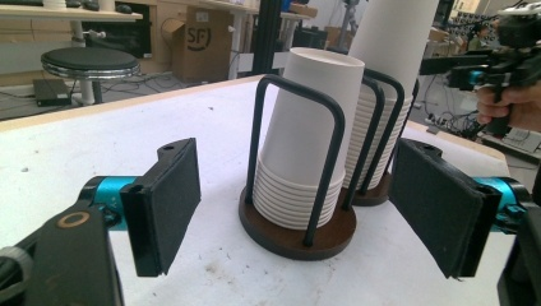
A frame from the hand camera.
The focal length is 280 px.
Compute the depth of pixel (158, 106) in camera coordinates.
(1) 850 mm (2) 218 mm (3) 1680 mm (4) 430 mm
4
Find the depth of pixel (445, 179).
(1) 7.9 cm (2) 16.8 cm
1
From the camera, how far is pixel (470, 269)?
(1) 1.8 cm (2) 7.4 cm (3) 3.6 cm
2
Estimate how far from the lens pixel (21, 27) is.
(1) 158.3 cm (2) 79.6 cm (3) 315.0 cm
1
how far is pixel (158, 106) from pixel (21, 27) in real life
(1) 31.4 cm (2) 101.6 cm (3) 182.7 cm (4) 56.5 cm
3
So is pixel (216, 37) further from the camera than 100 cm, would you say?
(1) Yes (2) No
1
